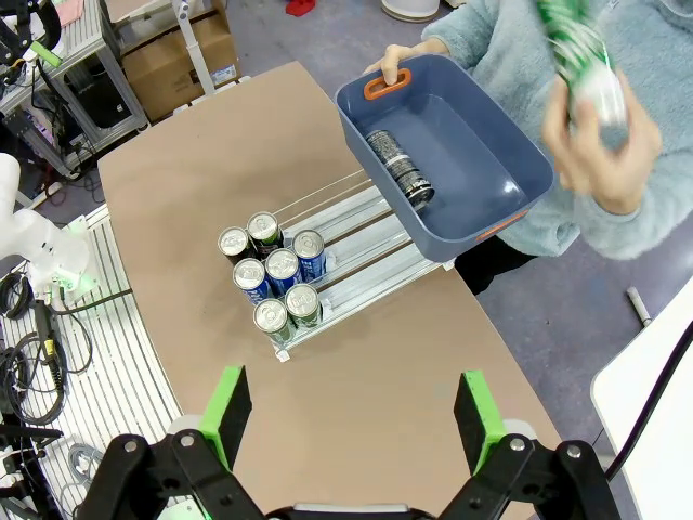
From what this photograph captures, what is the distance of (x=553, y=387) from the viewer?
1576 millimetres

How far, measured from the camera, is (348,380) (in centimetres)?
68.6

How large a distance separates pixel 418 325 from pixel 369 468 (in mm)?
280

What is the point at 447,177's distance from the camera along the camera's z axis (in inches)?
21.71

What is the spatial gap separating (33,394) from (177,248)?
610mm

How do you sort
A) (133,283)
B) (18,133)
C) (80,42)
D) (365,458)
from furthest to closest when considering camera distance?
1. (18,133)
2. (80,42)
3. (133,283)
4. (365,458)

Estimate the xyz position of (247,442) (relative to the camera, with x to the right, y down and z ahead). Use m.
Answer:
(-0.177, 0.313, 0.647)

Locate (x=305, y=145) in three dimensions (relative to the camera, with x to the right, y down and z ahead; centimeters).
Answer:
(-8.8, -28.0, 84.7)

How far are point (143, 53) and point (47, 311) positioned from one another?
5.070 ft

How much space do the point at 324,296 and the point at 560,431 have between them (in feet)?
4.83

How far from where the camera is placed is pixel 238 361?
27.34 inches

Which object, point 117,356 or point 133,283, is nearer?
point 133,283

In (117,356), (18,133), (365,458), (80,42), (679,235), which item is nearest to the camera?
(365,458)

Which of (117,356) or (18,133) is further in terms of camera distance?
(18,133)

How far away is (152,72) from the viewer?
1631mm

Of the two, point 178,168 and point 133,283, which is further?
point 178,168

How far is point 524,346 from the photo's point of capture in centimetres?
163.5

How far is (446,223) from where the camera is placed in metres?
0.53

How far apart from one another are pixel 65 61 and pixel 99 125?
20.71 inches

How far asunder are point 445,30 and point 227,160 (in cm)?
53.8

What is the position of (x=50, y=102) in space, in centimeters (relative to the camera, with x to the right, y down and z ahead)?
(-165.4, -94.3, 159.5)

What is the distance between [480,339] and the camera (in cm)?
71.2

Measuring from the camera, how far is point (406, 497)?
61.6 centimetres
